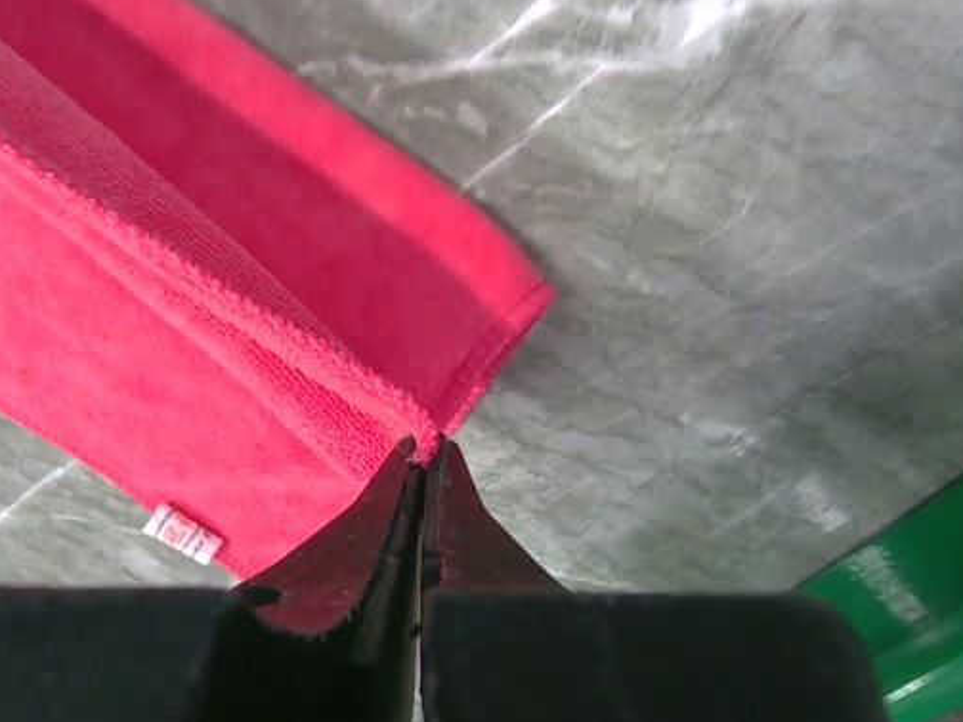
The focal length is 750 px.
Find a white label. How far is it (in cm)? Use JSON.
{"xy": [169, 524], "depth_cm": 26.5}
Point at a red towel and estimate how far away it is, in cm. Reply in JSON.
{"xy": [25, 104], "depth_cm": 19.2}
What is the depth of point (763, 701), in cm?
3.1
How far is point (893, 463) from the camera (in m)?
0.198
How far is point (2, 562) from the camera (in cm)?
31.1
